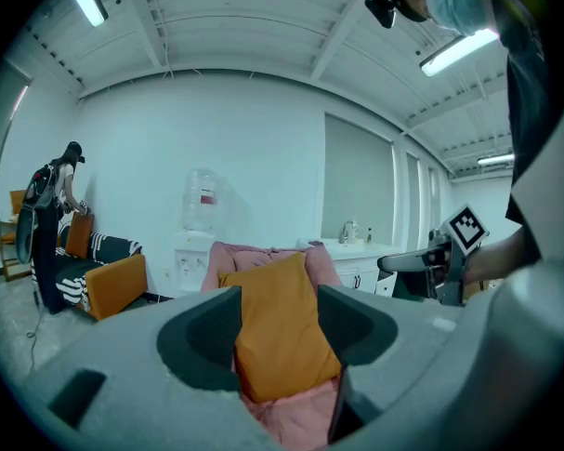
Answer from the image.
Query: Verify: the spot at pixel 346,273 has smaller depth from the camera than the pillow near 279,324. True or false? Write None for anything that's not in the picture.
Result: False.
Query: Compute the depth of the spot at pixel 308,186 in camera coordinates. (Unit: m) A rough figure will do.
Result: 1.4 m.
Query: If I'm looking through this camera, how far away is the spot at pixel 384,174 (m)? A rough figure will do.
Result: 1.9 m.
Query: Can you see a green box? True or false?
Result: False.
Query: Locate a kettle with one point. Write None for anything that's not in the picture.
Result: None
